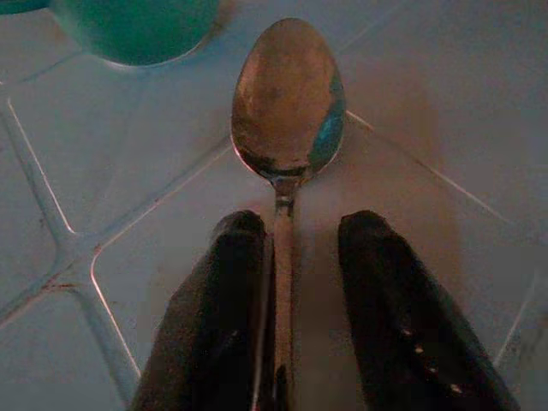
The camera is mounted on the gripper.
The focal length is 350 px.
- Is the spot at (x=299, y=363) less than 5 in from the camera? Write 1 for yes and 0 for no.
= 1
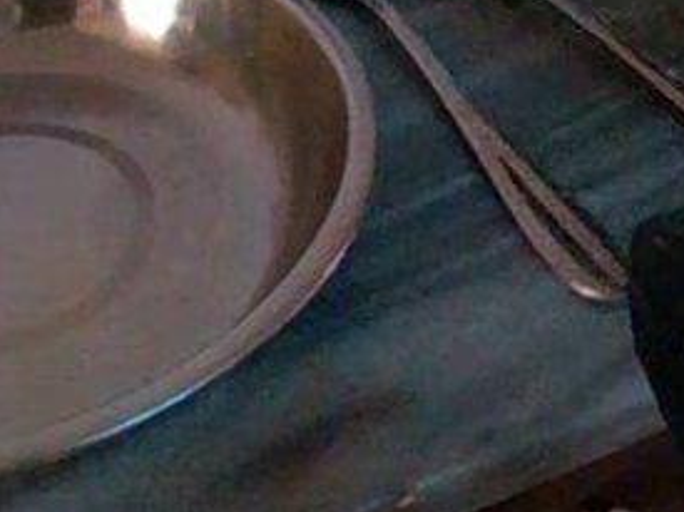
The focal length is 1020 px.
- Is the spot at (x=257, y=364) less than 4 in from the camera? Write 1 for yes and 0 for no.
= 0
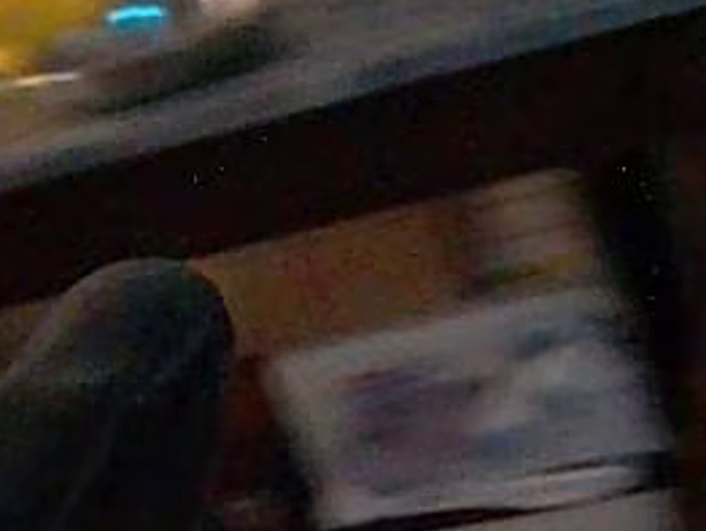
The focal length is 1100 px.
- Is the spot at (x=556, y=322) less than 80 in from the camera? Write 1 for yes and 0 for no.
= 1
